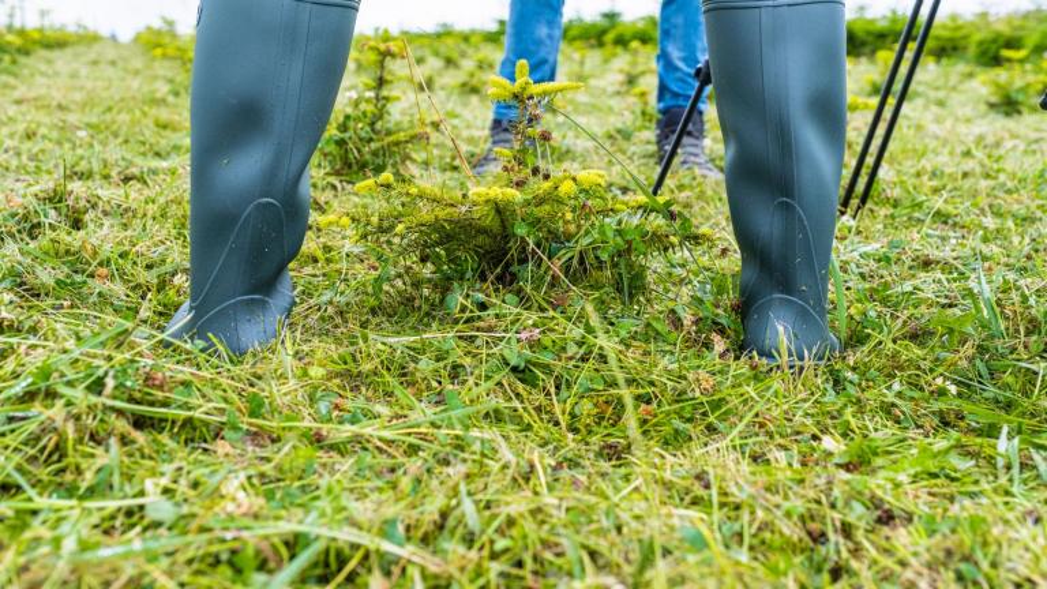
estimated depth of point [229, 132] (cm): 112
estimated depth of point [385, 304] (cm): 130
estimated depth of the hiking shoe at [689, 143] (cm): 210
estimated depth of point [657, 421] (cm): 110
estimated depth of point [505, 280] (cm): 131
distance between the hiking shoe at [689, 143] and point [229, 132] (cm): 115
